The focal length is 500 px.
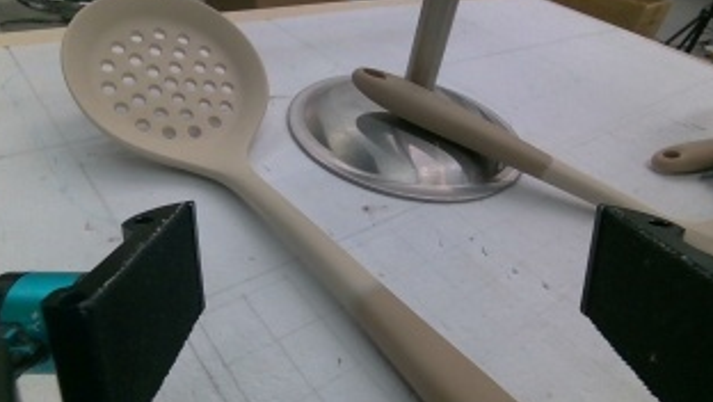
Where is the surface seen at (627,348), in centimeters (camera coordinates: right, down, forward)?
(4.9, 2.7, 9.0)

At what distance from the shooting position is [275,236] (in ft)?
0.725

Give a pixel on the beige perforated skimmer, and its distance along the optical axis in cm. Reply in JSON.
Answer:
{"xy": [163, 76], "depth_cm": 26.3}

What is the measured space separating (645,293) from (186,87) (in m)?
0.246

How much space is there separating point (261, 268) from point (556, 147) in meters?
0.220

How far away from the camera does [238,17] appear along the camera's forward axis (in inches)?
16.99

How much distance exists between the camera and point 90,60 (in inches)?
9.61

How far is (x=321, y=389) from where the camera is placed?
0.545 ft

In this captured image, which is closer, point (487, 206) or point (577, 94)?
point (487, 206)

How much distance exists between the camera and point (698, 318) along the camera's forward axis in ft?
0.240

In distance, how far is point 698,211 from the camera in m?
0.296

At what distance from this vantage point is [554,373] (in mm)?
187

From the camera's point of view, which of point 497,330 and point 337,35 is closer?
point 497,330

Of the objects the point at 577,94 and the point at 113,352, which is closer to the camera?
the point at 113,352

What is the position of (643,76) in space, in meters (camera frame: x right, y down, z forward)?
(0.269, -0.117, 0.471)

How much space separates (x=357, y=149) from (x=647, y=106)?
0.911 feet

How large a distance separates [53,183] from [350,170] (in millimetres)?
143

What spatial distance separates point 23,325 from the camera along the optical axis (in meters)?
0.070
